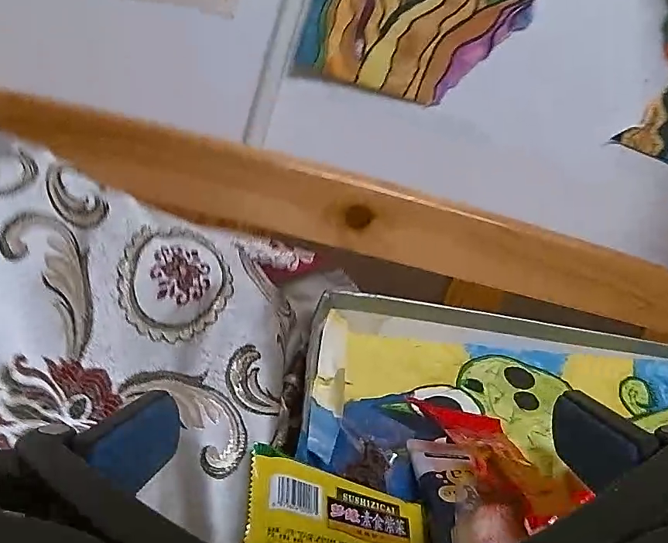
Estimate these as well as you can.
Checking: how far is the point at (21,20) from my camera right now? 16.6 in.
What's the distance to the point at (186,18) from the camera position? 16.9 in.
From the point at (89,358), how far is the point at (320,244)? 8.4 in.
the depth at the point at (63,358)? 9.3 in.
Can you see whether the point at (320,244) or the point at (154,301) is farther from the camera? The point at (320,244).
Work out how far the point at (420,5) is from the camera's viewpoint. 16.9 in.
